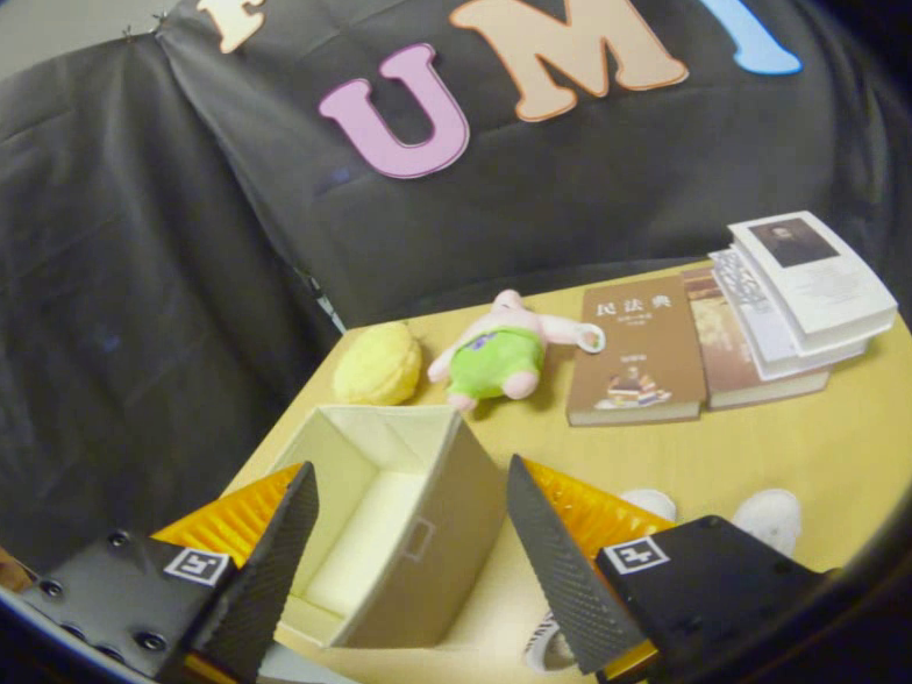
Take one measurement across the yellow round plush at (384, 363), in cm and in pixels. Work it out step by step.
Real size ~ 14.0 cm
Opposite edges: (339, 363), (420, 363)
Size in pixels = 420 - 339 = 81 px
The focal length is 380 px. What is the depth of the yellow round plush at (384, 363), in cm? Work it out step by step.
Depth = focal length * real size / size in pixels = 380 * 14.0 / 81 = 65.7 cm
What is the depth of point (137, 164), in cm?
69.1
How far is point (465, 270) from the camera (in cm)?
87.0
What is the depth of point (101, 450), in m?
0.558
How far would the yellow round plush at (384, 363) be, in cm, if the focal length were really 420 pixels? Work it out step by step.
Depth = focal length * real size / size in pixels = 420 * 14.0 / 81 = 72.6 cm
